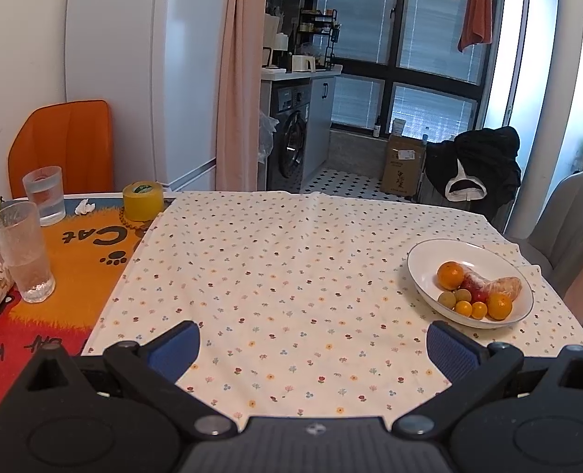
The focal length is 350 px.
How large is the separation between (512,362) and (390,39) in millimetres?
3053

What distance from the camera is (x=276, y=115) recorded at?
5.884ft

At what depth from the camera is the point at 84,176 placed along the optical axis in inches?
39.14

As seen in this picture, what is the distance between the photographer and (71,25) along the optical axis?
3.020 feet

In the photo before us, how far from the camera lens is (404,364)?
1.158ft

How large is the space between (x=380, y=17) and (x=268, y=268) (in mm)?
2836

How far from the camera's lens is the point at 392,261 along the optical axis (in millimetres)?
538

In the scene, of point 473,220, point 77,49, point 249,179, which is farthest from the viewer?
point 249,179

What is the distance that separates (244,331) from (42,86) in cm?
125.8

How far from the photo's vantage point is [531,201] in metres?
1.25

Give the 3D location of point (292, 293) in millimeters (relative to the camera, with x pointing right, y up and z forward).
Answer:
(1, -76, 455)

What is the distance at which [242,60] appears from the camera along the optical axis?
1.24 meters

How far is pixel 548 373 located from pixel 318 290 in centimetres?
40.6

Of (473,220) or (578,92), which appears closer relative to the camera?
(473,220)

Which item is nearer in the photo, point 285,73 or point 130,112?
point 130,112

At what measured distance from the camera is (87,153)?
0.98 metres

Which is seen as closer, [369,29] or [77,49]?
[77,49]

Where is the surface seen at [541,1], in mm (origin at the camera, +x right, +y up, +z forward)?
(1304, 1283, 1157)

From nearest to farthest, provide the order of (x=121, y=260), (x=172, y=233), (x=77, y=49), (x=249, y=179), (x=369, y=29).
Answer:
1. (x=121, y=260)
2. (x=172, y=233)
3. (x=77, y=49)
4. (x=249, y=179)
5. (x=369, y=29)

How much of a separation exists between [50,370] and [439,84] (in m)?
3.04

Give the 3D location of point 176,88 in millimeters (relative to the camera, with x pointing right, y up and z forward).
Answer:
(-379, 479, 1006)

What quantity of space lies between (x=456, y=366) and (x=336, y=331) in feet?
1.00

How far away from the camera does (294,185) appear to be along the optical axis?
7.708 feet
